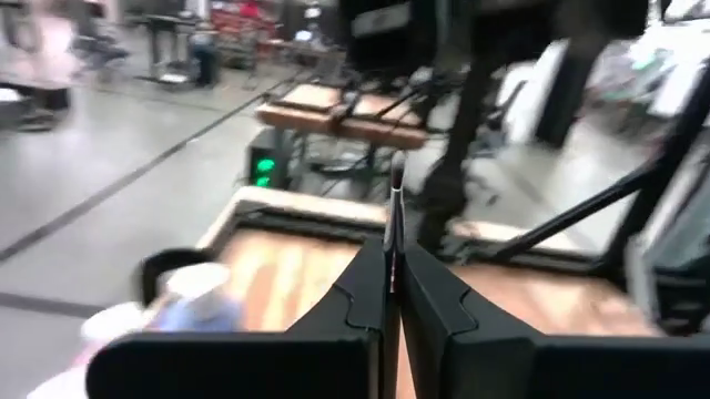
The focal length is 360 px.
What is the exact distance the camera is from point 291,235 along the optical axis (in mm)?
673

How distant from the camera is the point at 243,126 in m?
4.338

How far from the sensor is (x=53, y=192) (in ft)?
7.573

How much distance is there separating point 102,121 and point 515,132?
16.453ft

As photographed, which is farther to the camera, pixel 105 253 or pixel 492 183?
pixel 492 183

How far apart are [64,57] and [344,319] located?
647.2 centimetres

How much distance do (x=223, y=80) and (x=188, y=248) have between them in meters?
6.297

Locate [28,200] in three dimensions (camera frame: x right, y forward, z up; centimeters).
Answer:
(-200.7, 216.8, 1.5)

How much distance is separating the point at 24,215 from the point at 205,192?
1.009 m

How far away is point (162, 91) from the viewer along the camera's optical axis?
5.086 metres

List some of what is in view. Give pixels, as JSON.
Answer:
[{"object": "thin paintbrush", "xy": [395, 211]}]

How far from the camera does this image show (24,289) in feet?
5.064

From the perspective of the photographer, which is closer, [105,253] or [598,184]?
[105,253]

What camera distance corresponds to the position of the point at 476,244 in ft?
2.344

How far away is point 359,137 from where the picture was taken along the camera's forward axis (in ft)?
5.390

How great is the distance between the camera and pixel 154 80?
536.4cm

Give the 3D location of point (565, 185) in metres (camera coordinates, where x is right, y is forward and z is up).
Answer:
(2.453, 4.210, 0.199)
